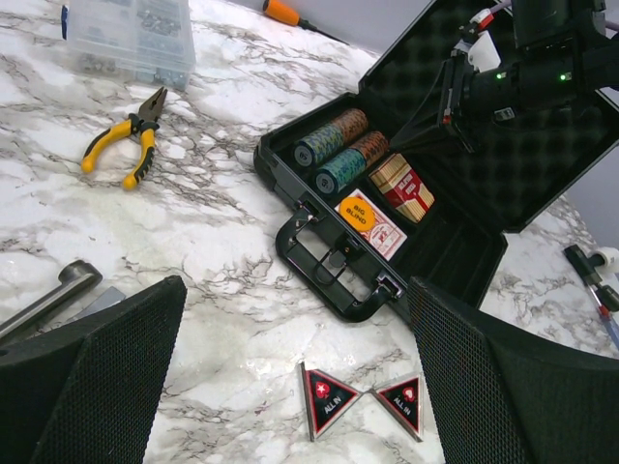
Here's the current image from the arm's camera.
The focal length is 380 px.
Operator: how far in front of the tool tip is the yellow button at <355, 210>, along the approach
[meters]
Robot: 0.243 meters from the fingertips.
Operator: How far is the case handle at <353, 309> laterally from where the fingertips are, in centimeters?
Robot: 5.1 centimeters to the right, approximately.
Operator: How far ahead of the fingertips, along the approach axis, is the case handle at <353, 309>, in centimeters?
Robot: The case handle at <353, 309> is 12.0 centimeters ahead.
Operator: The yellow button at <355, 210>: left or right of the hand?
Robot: Looks like right.
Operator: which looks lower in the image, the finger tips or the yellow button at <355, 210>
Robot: The finger tips are lower in the image.
